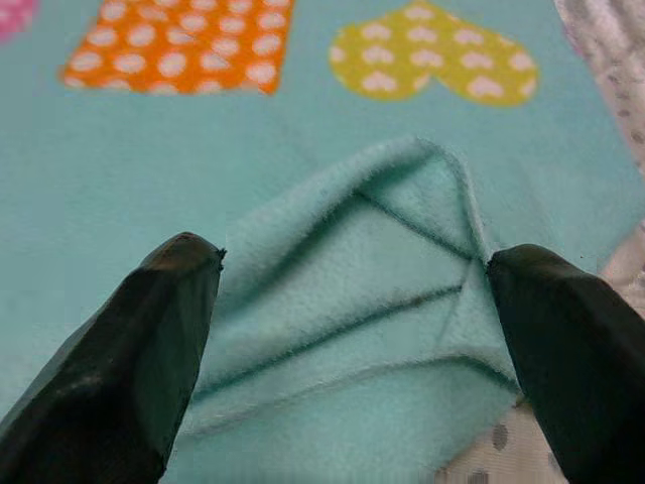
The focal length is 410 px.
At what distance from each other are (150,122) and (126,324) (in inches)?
6.86

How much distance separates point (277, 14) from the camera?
0.904 ft

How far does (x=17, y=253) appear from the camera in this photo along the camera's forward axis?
0.16 metres

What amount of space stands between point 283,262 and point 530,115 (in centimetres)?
16.2

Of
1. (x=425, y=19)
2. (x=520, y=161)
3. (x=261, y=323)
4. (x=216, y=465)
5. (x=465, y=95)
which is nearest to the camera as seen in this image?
(x=216, y=465)

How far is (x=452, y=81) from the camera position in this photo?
0.775 feet

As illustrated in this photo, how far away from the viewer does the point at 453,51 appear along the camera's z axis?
25.4cm

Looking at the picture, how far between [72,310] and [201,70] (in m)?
0.15

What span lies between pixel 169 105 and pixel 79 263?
0.330ft

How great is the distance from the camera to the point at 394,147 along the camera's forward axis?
15.6cm

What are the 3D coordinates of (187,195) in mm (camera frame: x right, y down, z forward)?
(-59, -19, 181)

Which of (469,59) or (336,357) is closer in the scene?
(336,357)

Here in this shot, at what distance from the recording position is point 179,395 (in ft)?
0.25

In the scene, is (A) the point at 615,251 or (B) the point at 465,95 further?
(B) the point at 465,95

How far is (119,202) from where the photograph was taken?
0.18 metres

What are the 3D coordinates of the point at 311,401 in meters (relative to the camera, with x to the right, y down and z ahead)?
(-0.003, 0.051, 0.128)

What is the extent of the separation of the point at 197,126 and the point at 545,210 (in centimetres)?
16.9

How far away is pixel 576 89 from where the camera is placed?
235 millimetres

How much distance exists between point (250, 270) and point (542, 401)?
0.10 m

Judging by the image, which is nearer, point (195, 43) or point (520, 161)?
point (520, 161)

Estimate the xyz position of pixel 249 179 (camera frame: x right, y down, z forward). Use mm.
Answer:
(-33, -26, 187)

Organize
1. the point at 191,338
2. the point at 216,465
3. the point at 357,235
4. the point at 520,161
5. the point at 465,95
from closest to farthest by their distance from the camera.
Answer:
the point at 191,338 < the point at 216,465 < the point at 357,235 < the point at 520,161 < the point at 465,95

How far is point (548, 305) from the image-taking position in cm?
7.5
